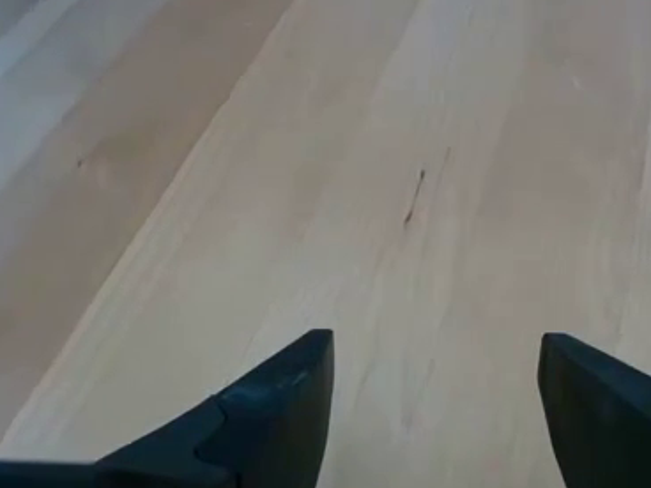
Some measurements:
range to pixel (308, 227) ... 0.167 metres
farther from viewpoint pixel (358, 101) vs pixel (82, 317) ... pixel (358, 101)
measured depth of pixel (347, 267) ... 0.160 metres
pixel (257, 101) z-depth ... 0.194 metres
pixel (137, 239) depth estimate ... 0.169 metres
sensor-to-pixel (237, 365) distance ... 0.147 metres
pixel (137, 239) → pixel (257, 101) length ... 0.061 metres
